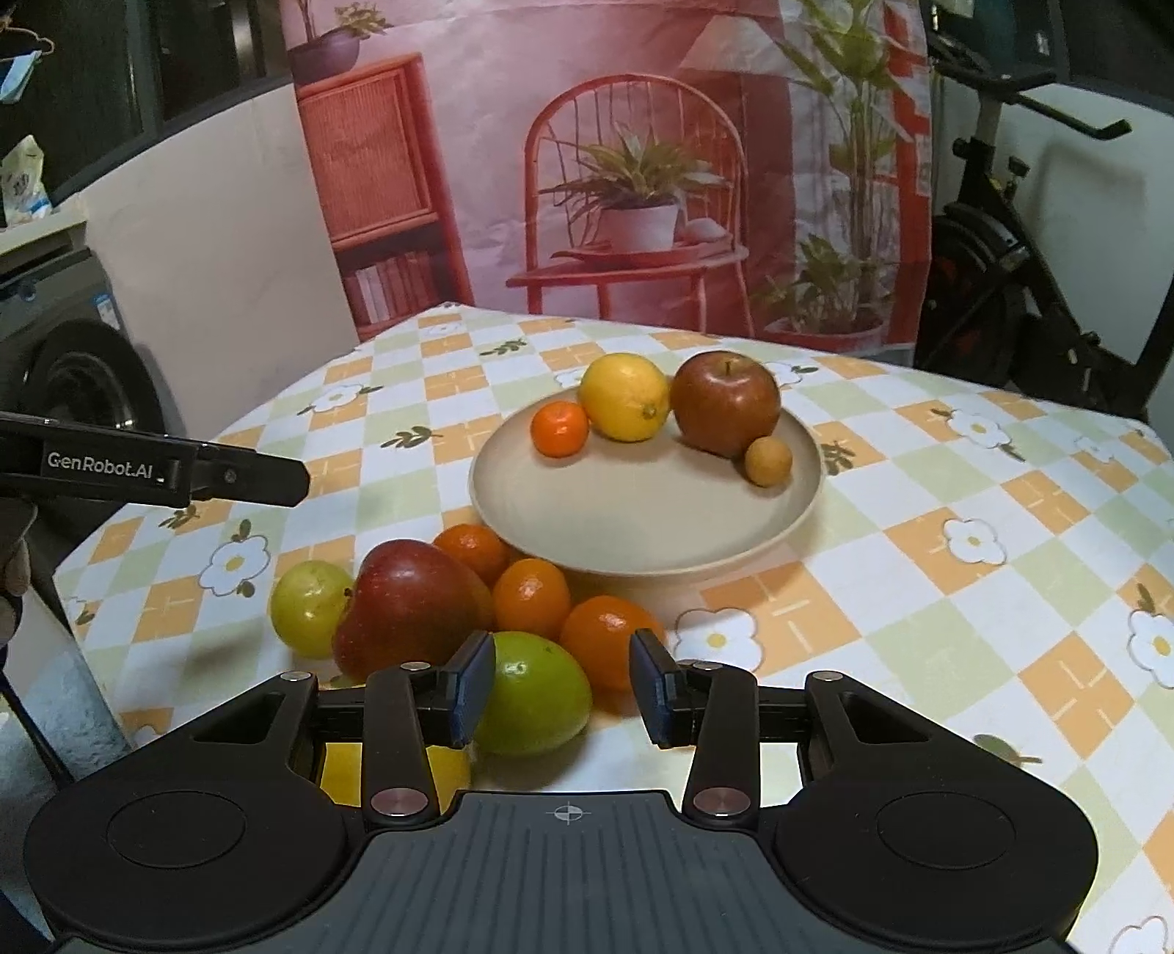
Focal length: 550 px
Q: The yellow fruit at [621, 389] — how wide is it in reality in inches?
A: About 2.2 inches
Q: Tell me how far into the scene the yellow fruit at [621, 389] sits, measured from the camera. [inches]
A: About 12.5 inches
